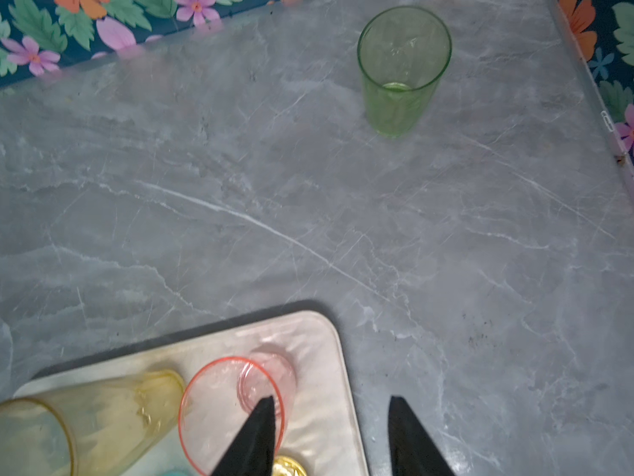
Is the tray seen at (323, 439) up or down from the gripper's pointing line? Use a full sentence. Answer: In the tool frame, pointing straight at the tray seen at (323, 439) requires the gripper to move down.
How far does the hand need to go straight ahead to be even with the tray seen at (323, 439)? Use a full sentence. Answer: Depth-wise, along the approach, the tray seen at (323, 439) lies in front of the fingers by 116 mm.
